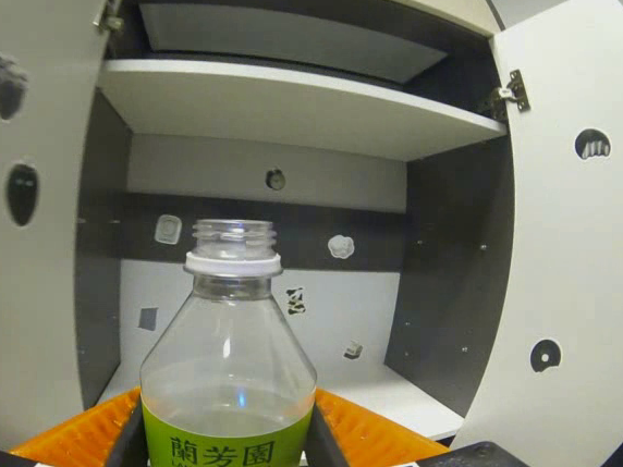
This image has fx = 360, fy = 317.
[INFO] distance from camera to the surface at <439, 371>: 46.3cm.
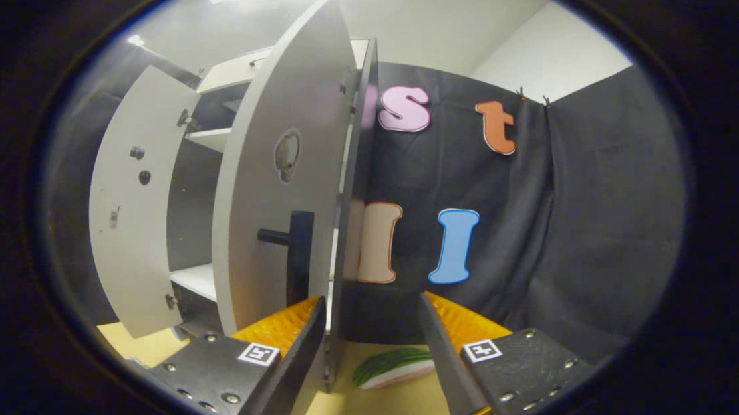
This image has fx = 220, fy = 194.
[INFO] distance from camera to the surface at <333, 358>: 30.4cm.
